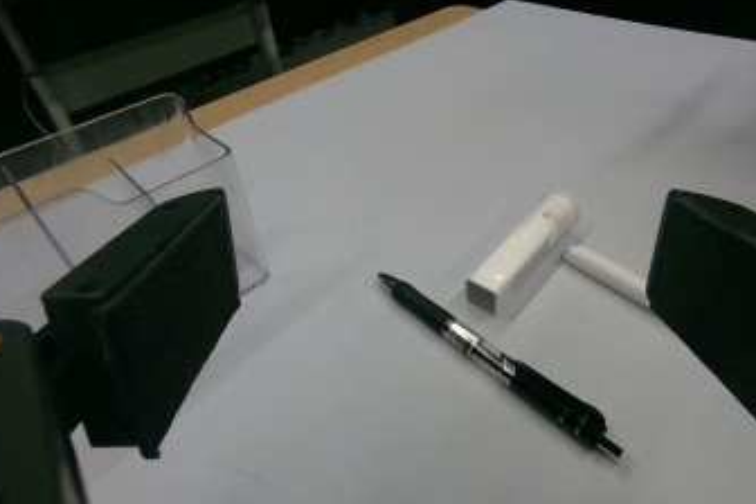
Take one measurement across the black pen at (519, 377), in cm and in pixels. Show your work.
Real size ≈ 14.0 cm
Opposite edges: (381, 280), (620, 448)
Size in the image = √((620 - 381)² + (448 - 280)²) = 292 px
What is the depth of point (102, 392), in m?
0.064
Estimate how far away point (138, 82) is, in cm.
160.1
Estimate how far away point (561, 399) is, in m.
0.209
